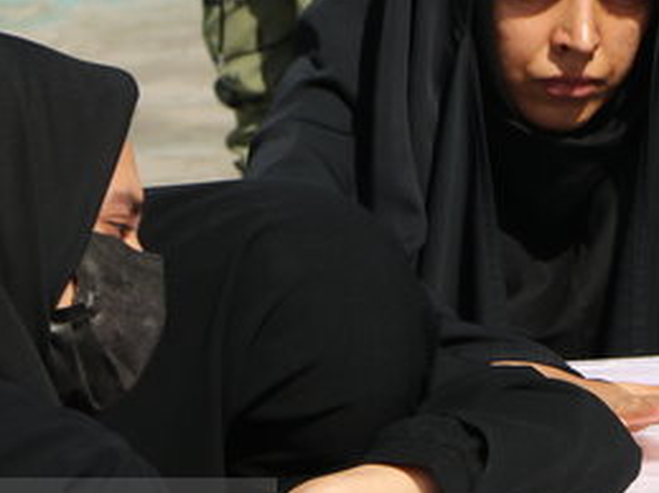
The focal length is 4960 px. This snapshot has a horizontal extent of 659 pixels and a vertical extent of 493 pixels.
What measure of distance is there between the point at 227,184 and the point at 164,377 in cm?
37

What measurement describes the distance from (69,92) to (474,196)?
6.78 feet

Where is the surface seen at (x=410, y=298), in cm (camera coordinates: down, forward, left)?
(5, 444, -7)

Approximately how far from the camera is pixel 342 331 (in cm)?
429

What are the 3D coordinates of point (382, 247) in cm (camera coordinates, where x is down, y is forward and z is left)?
(0, 444, -5)

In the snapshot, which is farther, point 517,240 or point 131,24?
point 131,24

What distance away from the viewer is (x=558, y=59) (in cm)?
580

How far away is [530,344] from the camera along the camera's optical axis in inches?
202

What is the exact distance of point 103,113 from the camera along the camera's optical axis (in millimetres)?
4033

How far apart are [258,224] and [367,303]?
0.13 m

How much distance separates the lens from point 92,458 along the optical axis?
3.58m

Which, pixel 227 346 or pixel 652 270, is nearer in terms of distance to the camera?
pixel 227 346

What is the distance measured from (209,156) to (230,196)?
19.3 ft

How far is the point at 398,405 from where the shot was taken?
4.38m

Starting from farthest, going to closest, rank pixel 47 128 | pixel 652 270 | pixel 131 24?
pixel 131 24, pixel 652 270, pixel 47 128

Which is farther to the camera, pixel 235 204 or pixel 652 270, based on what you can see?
pixel 652 270

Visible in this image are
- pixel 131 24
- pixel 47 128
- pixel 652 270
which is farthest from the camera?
pixel 131 24

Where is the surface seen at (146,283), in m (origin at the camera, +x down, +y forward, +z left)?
(0.03, 4.21, 0.16)

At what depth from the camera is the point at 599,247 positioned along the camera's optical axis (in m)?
6.12

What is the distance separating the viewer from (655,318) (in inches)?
234

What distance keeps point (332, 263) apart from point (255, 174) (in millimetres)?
1545

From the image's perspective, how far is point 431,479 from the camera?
418 cm

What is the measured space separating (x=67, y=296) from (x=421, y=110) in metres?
1.96
